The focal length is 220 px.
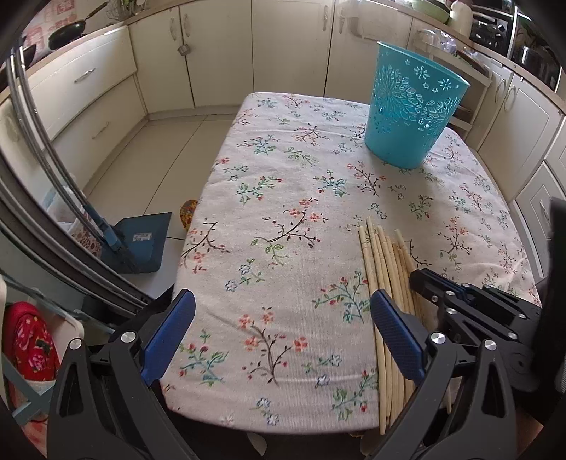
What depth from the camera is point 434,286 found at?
138mm

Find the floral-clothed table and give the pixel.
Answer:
(283, 198)

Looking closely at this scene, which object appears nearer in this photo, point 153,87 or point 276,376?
point 276,376

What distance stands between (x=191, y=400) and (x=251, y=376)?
0.051 m

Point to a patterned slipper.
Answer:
[188,212]

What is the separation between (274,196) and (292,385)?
0.177m

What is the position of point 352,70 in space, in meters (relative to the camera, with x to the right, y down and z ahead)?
(0.346, -0.772, 0.802)

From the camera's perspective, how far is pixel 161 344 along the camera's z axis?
0.069m

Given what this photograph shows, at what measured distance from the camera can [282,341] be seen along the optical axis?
5.78 inches

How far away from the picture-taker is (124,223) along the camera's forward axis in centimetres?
68.8

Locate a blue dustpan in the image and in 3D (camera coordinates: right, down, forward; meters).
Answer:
(145,244), at (-0.455, 0.048, 0.628)

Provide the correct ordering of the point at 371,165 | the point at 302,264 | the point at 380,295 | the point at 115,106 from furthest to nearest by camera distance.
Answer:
the point at 115,106, the point at 371,165, the point at 302,264, the point at 380,295

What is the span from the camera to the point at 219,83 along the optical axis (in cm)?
94.0

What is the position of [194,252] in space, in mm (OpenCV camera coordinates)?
(-78, 20, 184)

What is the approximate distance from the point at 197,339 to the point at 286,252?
106 mm

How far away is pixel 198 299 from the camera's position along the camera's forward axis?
0.159m

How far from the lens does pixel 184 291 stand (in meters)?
0.103

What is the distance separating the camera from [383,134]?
0.246 m

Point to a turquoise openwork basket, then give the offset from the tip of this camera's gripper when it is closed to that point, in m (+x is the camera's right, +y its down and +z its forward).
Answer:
(410,117), offset (0.154, -0.168, 0.068)

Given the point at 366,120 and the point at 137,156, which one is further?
the point at 137,156

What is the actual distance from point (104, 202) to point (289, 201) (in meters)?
1.012
